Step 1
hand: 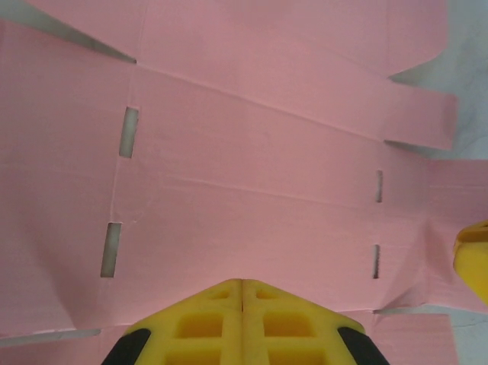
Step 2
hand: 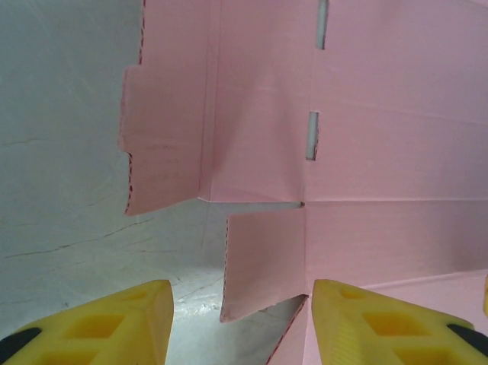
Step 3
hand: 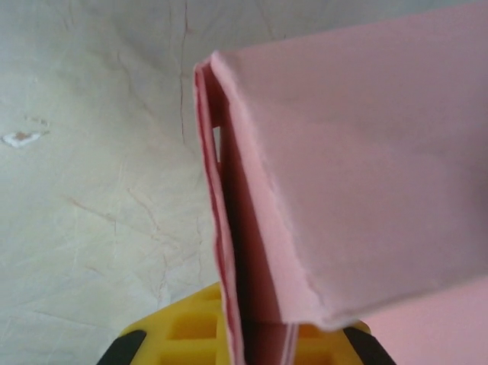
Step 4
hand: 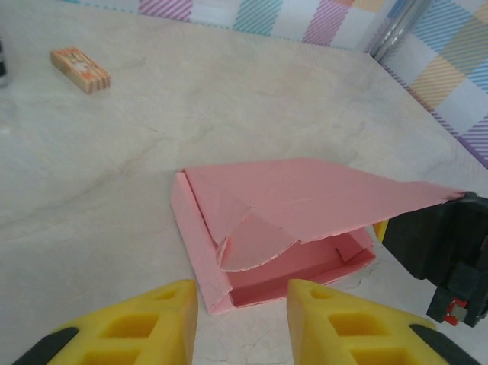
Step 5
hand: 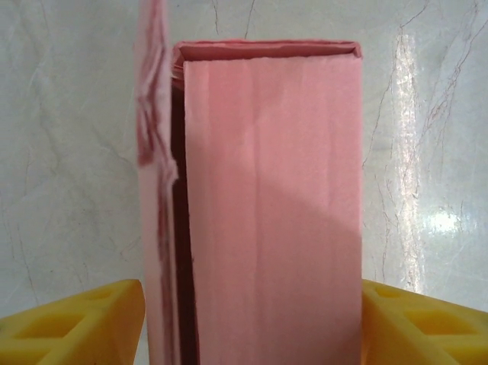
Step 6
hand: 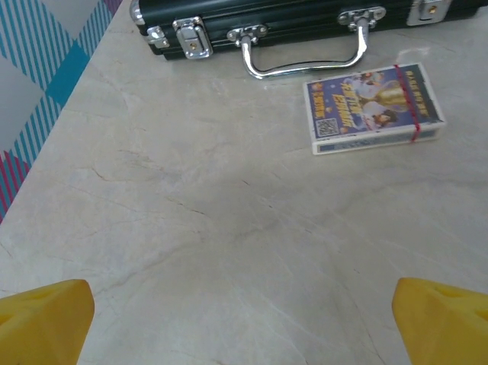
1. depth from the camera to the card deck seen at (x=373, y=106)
21.4 cm.
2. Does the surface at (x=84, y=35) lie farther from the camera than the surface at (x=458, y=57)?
Yes.
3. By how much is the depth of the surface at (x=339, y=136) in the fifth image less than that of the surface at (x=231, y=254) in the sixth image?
14.7 cm.
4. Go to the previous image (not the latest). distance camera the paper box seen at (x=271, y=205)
6.7 cm.
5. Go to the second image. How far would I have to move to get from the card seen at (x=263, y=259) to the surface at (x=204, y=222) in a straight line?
2.7 cm.
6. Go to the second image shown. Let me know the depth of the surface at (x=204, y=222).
11.1 cm.
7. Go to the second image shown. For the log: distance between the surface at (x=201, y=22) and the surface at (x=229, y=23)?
1.0 cm.
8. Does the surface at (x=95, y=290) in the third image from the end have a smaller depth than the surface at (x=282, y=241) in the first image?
No.
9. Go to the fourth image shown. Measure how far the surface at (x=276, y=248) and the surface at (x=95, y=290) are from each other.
14.1 cm.
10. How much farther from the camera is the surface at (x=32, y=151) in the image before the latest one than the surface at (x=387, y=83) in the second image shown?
4.1 cm.
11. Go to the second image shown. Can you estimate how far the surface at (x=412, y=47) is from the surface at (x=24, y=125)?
15.9 cm.
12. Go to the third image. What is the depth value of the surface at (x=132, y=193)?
12.9 cm.
